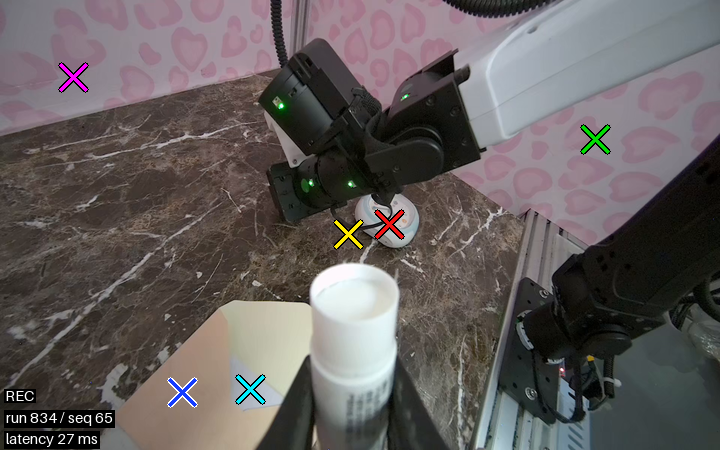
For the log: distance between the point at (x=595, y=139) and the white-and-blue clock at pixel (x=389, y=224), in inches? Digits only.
17

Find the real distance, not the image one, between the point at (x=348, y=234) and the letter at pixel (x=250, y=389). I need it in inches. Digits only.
9

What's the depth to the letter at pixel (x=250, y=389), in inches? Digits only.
10

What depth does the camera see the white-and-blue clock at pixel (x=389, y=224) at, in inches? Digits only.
15

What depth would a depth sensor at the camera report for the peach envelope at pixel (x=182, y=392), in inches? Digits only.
9

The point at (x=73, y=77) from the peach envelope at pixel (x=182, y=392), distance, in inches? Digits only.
19

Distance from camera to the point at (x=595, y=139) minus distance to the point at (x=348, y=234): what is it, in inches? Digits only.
3

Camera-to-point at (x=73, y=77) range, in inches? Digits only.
16

